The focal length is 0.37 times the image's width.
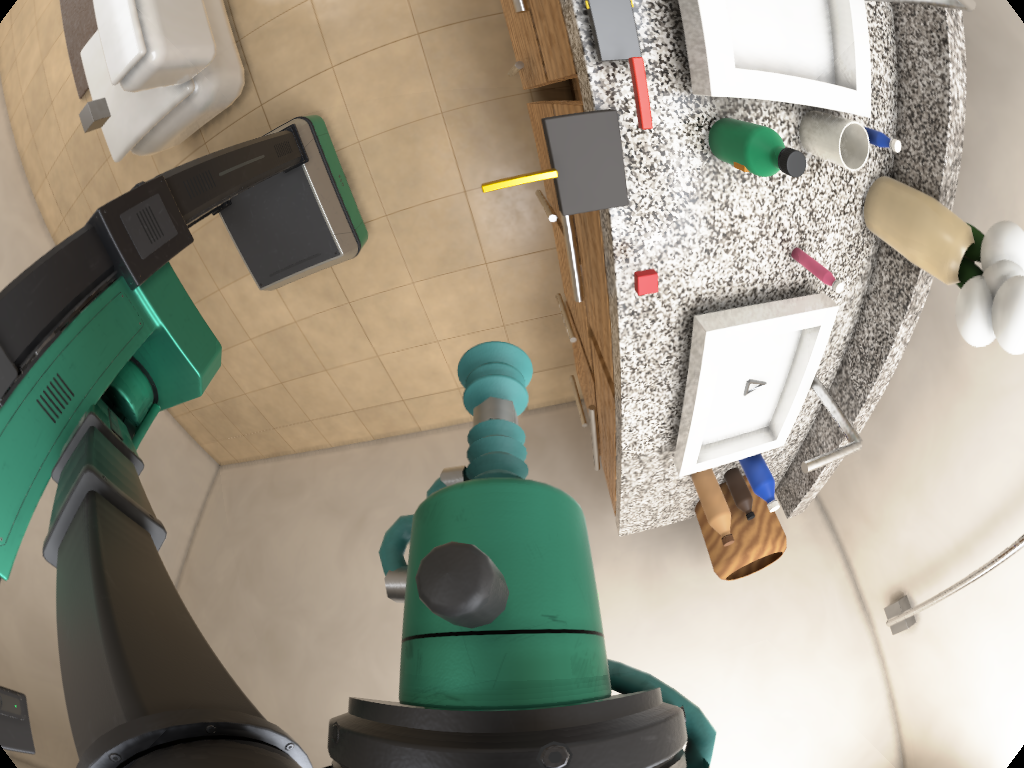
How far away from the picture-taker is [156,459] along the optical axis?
5.674 ft

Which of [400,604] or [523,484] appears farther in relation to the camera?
[400,604]

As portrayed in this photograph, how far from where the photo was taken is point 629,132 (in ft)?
1.35

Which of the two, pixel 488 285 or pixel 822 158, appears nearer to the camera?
pixel 822 158

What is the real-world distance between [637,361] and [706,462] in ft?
1.15

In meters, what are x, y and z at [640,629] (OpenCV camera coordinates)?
(0.481, 0.919, 1.151)

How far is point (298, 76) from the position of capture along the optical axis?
34.63 inches

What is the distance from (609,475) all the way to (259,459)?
7.989 ft

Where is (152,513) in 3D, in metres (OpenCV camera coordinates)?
(-0.276, 0.099, 0.183)

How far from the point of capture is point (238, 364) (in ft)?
5.65

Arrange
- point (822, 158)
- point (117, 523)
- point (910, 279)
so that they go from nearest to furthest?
point (117, 523)
point (822, 158)
point (910, 279)

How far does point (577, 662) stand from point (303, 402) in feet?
7.40

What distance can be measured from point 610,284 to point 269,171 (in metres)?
0.90

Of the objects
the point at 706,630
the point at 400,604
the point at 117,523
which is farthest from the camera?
the point at 400,604

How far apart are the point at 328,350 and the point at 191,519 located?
1.82m

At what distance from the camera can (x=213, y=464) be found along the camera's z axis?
2.27 m

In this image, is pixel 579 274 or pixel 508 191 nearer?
pixel 579 274

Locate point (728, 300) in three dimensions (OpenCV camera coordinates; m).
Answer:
(0.397, -0.153, 0.604)

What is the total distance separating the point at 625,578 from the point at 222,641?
2147 mm

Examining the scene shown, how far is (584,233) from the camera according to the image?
73.5cm

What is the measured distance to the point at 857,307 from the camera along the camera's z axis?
61.6 centimetres

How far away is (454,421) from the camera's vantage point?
2.12m

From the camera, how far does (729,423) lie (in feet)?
2.63
